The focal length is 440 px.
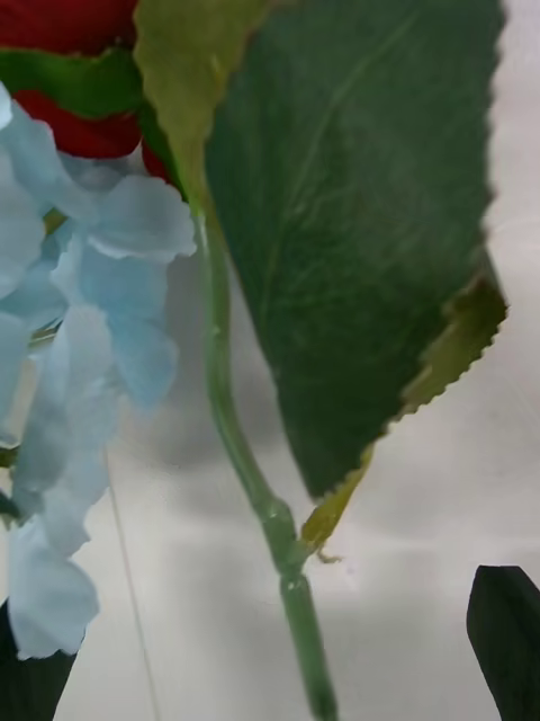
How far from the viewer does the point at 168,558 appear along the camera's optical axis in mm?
136

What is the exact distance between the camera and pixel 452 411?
114mm

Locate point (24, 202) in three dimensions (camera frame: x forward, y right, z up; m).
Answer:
(0.065, -0.036, 0.024)

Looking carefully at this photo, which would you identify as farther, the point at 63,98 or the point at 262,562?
the point at 262,562

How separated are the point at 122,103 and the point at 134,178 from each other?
0.017 meters

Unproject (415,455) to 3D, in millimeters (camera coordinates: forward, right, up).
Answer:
(117, 40, -25)

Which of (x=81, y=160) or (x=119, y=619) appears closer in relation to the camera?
(x=81, y=160)

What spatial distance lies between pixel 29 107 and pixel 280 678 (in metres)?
0.161

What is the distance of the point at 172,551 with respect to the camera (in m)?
0.136

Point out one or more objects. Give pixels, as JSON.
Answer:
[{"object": "big leaf", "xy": [360, 225]}]

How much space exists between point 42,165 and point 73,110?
0.060ft

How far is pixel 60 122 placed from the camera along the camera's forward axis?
0.086 metres

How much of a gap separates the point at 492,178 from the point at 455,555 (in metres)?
0.097

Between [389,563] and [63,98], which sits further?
[389,563]

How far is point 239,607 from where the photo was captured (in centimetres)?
13.3

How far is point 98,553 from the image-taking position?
0.462ft

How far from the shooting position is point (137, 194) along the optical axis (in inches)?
3.73

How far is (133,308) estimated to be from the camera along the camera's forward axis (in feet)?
0.315
